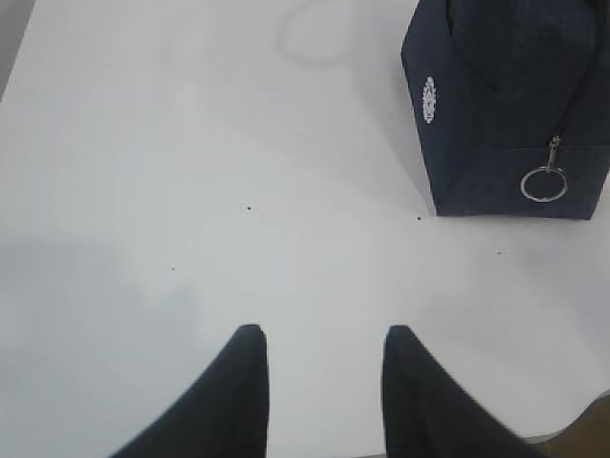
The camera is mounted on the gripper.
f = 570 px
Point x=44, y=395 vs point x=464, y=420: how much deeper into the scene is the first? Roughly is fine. 296 mm
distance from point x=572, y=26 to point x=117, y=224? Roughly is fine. 349 mm
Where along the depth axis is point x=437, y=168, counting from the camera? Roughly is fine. 440 mm
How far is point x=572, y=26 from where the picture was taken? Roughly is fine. 314 mm
